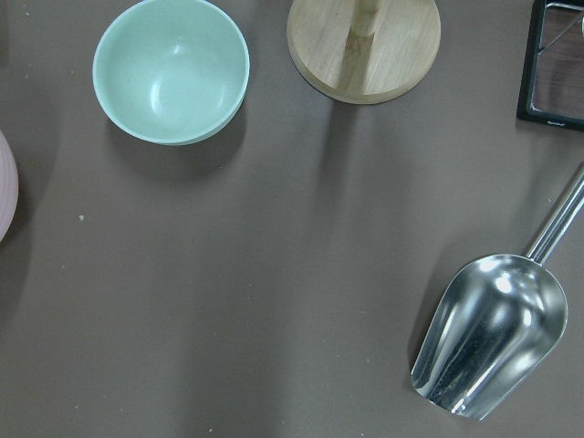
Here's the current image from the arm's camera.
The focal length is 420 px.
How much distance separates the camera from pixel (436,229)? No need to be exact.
15 inches.
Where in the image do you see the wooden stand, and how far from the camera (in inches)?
(364,46), 16 inches
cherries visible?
No.
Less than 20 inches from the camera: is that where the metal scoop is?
Yes.
